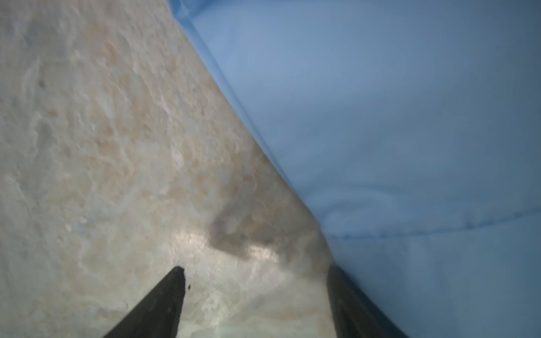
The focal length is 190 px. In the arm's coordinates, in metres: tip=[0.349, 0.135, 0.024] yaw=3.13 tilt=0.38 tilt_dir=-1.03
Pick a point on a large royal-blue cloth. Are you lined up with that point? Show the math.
Large royal-blue cloth: at (384, 97)
Spot straight below the gripper: (259, 259)
Offset right in the image ≈ 0.055 m
Offset up in the image ≈ 0.080 m
Image right, in the arm's axes = (cos(yaw), sin(yaw)) = (cos(3.13), sin(3.13)) = (-1.000, 0.012)
Image up, in the arm's axes = (-sin(yaw), cos(yaw)) = (-0.012, -1.000)
Move = offset right × image right + offset up × image up = 0.055 × (-1.000, 0.012) + 0.080 × (-0.012, -1.000) = (-0.056, -0.079) m
Target = tip + move = (0.349, 0.135) + (-0.056, -0.079) = (0.293, 0.056) m
Length of the move = √((-0.056)² + (-0.079)²) = 0.097 m
Lined up (within 0.02 m)? 0.097 ≥ 0.02, so no
